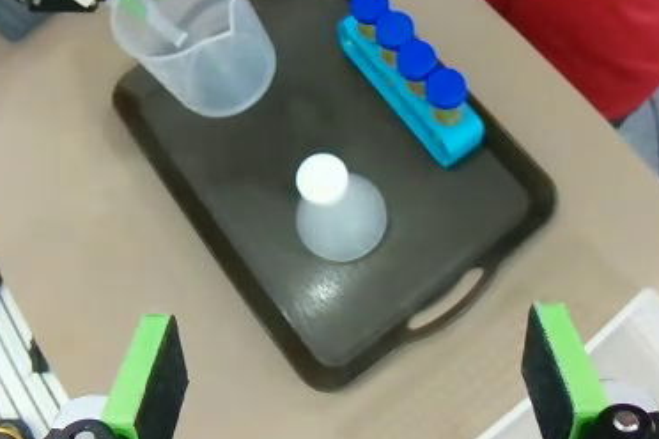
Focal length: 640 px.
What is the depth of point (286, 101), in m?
0.652
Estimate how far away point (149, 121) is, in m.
0.663
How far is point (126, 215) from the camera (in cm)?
63.5
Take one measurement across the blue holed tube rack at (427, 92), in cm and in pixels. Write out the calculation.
True size ≈ 17.1 cm
Edges: (351, 2), (474, 148)
Size in pixels = √((474 - 351)² + (148 - 2)²) = 191 px
